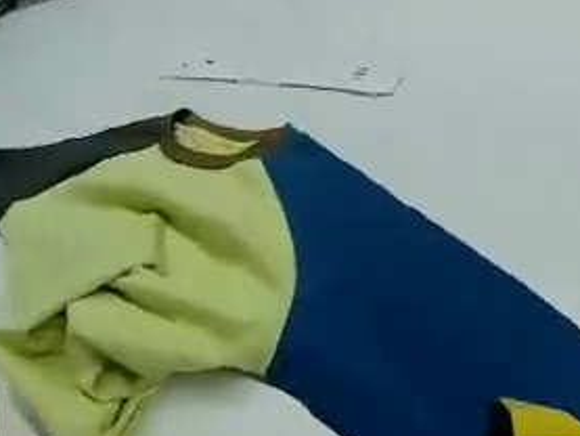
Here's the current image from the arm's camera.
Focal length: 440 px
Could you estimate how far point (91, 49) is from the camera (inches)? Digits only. 27.4
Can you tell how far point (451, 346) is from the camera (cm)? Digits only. 20.9
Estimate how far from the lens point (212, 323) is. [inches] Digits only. 8.9
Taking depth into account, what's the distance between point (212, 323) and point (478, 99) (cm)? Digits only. 30.6
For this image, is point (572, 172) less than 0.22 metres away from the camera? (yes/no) No
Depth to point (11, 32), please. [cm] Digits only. 109.5
